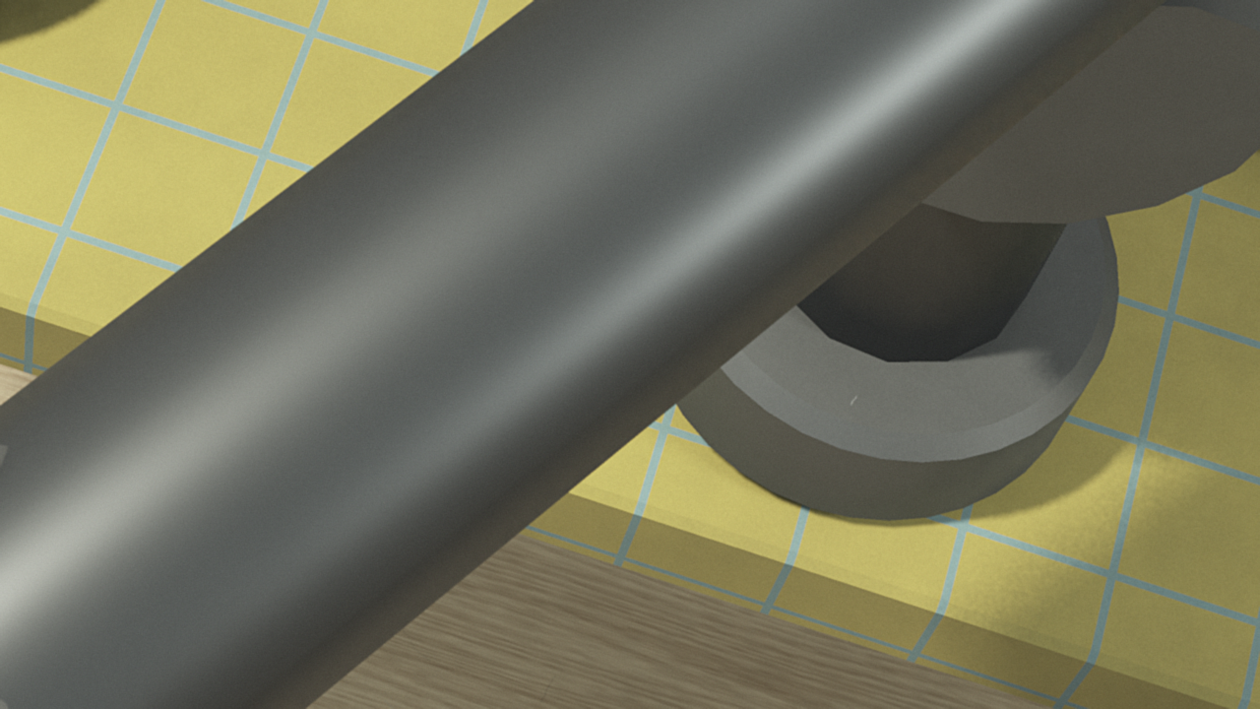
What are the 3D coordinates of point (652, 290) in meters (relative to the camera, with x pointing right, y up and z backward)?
(0.003, 0.008, -0.438)

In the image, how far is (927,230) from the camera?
63.7 cm

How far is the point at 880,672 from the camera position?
137.4 cm

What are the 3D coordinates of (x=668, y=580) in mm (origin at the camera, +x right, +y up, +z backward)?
(8, -47, -717)

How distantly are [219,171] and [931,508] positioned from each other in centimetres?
16.1

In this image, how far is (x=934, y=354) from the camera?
678 millimetres

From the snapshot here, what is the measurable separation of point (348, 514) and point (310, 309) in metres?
0.026

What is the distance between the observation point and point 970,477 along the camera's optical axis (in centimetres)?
68.7

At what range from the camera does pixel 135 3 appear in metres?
0.729

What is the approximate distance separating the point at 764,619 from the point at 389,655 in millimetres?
151

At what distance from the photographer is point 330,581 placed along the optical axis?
42.3cm

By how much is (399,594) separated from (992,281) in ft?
0.806

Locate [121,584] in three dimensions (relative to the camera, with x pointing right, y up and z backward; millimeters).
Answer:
(-60, -27, -411)

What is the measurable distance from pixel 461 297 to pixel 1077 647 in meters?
0.299

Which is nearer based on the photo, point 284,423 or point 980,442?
point 284,423

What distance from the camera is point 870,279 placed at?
2.155ft

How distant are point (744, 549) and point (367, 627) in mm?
271

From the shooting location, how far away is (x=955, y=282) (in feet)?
2.139

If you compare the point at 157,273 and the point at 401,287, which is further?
the point at 157,273

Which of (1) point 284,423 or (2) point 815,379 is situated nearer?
(1) point 284,423

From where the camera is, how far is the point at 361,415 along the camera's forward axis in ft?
1.385
